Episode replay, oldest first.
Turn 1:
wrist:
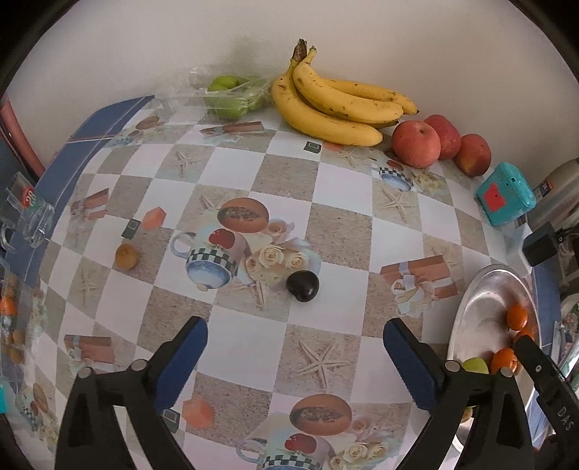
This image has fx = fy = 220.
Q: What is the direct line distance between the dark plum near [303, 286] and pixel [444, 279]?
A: 16.5 cm
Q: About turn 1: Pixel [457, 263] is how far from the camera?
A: 21.6 cm
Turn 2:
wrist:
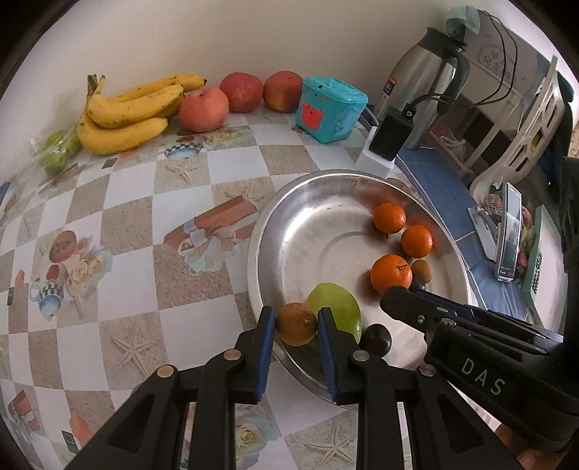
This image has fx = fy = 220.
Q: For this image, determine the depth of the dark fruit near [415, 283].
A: 19.3 cm
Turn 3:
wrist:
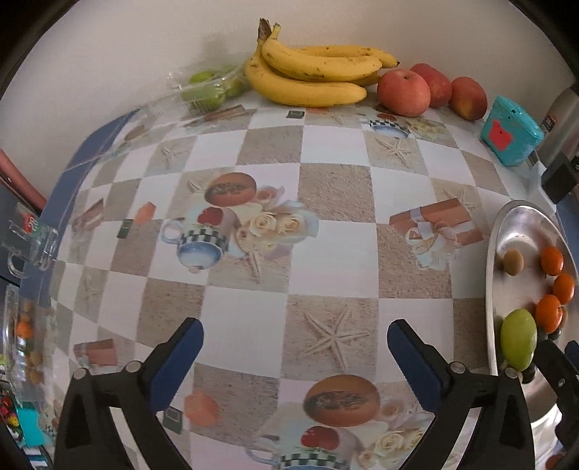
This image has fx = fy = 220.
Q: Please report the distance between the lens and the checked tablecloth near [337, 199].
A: 18.5 cm
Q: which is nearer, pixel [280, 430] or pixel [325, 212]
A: pixel [280, 430]
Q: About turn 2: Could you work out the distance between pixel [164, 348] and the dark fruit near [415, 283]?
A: 23.3 cm
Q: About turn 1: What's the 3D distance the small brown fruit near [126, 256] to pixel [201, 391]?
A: 14.5 cm
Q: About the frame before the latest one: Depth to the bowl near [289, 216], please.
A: 20.4 cm
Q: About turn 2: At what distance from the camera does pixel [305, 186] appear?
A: 20.7 cm
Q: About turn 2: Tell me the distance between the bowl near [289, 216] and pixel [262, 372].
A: 15.3 cm
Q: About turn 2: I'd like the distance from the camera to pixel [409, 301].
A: 12.6 cm
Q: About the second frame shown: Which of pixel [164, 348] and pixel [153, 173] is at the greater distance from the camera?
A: pixel [153, 173]
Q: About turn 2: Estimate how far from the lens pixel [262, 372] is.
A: 7.1 cm
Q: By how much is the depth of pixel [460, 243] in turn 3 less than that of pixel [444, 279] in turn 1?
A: 4.8 cm
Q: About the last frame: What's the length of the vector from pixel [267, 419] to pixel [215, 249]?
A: 14.1 cm
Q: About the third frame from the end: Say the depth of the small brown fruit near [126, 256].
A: 17.3 cm
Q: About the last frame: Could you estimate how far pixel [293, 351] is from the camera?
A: 14.4 cm
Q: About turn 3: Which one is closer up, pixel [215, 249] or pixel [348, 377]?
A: pixel [348, 377]
